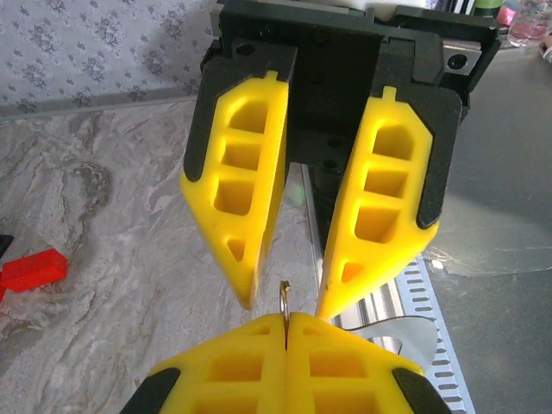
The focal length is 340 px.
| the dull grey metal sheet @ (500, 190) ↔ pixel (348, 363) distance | 0.477 m |
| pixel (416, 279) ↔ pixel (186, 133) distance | 0.411 m |
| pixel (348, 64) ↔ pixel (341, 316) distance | 0.313 m |
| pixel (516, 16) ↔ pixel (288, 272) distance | 0.661 m |
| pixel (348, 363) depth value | 0.071 m |
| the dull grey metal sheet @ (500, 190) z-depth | 0.451 m |
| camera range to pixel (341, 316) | 0.372 m |
